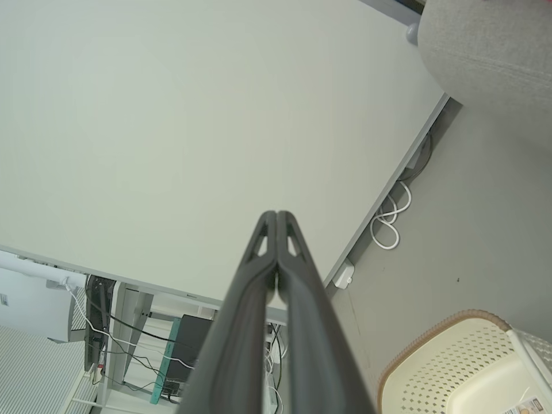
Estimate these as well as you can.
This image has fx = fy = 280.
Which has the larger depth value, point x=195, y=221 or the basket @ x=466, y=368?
Point x=195, y=221.
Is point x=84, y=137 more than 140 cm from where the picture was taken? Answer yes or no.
No.
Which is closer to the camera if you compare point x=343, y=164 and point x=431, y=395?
Point x=431, y=395.
